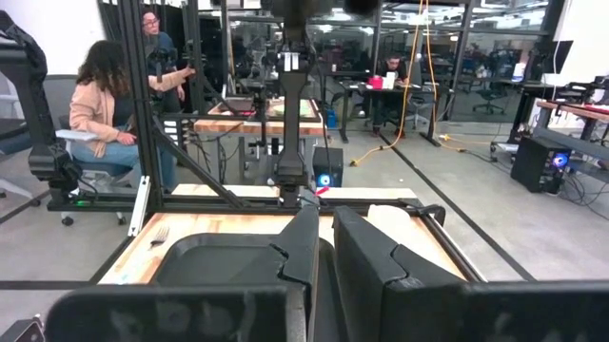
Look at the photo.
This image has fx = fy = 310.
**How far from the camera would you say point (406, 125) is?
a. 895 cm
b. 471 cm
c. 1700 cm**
b.

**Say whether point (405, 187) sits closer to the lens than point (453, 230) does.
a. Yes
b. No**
b.

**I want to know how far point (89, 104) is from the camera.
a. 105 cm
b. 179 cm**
b.

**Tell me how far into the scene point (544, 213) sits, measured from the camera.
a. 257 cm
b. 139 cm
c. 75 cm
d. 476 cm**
a.

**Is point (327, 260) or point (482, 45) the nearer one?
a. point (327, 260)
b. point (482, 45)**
a.

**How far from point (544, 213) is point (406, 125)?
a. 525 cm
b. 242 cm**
b.

